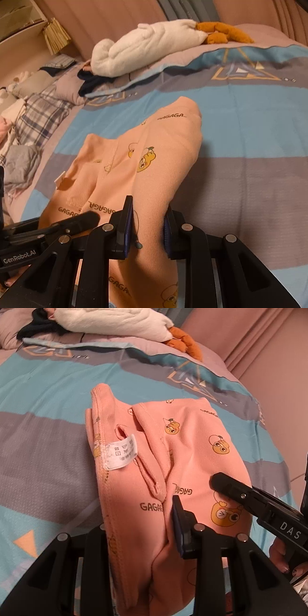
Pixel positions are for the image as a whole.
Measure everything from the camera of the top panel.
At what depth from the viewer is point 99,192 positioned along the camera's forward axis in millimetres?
144

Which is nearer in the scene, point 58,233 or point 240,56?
point 58,233

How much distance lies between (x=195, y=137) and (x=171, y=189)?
2.22 inches

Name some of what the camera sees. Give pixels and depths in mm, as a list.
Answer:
- white plush toy (147, 45): 463 mm

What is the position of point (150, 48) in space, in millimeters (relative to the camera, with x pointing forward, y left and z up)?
(470, 8, 420)

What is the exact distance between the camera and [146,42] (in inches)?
17.96

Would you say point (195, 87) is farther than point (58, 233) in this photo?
Yes

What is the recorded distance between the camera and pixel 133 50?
1.556 feet

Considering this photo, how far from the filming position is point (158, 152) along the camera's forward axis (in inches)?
4.63

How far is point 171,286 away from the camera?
6.7 centimetres

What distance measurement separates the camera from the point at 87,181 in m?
0.163

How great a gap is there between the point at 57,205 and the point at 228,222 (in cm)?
21.0

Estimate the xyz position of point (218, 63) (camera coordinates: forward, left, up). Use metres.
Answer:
(0.416, -0.236, 0.327)

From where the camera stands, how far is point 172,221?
0.081 meters

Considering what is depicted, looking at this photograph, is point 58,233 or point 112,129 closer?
point 58,233

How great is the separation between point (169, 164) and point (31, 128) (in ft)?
2.960

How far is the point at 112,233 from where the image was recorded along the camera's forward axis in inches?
2.69

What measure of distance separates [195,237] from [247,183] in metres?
0.154
